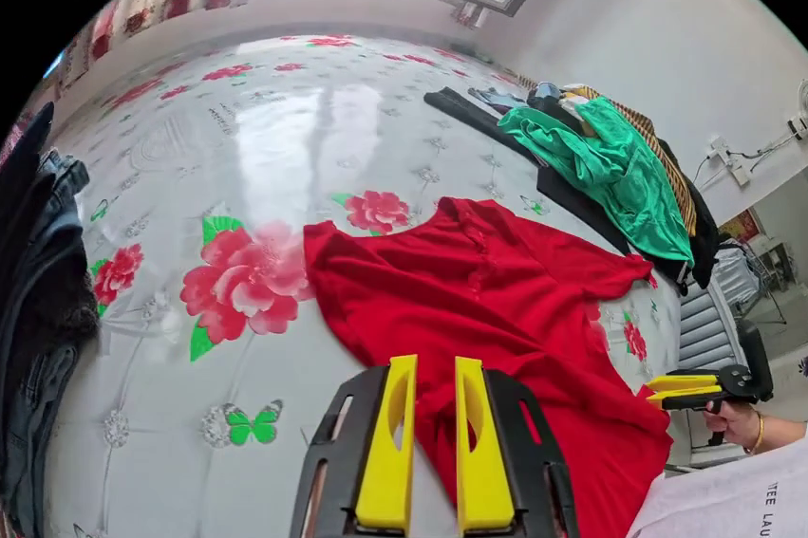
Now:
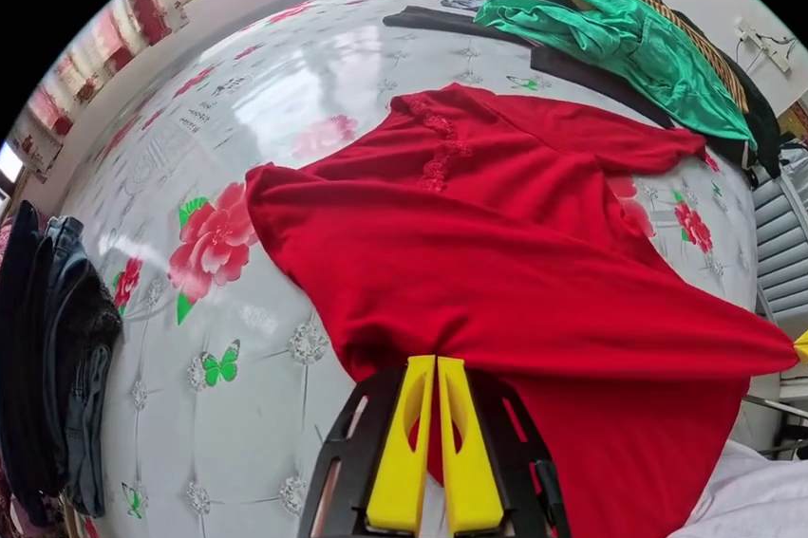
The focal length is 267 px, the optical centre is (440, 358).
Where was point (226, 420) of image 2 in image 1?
[258, 486]
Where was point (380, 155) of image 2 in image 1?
[435, 254]
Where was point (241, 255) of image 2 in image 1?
[288, 308]
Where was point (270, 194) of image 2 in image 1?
[337, 263]
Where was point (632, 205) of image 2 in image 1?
[597, 327]
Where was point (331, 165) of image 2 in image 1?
[393, 250]
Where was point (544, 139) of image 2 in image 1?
[547, 268]
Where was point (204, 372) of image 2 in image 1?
[228, 427]
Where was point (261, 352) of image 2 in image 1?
[311, 419]
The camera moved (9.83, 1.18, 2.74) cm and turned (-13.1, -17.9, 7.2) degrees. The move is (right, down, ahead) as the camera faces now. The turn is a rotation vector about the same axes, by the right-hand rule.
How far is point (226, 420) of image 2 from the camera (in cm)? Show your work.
Same point in image 1: (258, 486)
Lens distortion: too large to triangulate
Depth ≈ 15.6 cm
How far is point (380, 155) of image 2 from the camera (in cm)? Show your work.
Same point in image 1: (435, 254)
Lens distortion: too large to triangulate
Depth ≈ 17.6 cm
